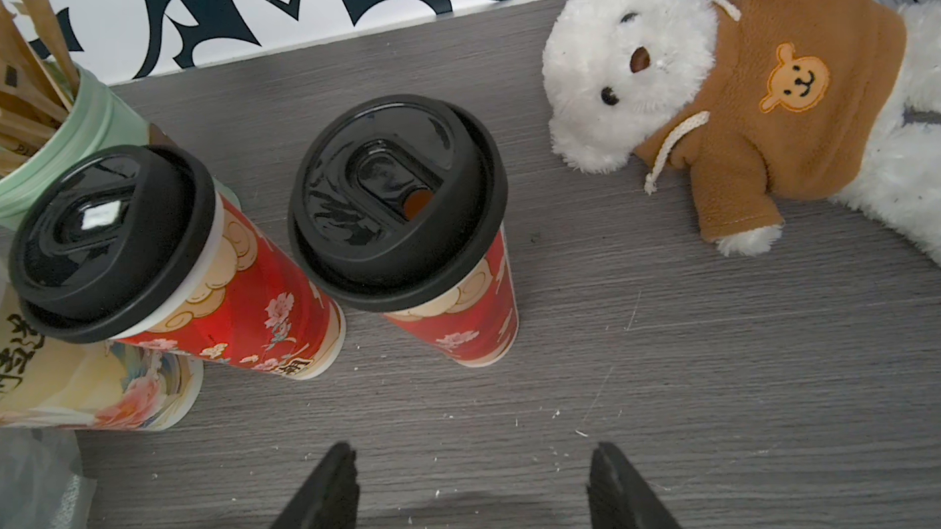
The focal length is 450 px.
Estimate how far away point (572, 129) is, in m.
0.341
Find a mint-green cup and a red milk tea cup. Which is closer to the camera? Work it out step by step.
Mint-green cup: pixel (101, 125), depth ≈ 29.1 cm
Red milk tea cup: pixel (141, 263), depth ≈ 18.1 cm
Depths: 18.1 < 29.1
Closer: red milk tea cup
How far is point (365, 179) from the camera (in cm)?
17.2
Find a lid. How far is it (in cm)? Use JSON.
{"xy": [114, 230], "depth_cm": 18.5}
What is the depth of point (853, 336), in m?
0.267
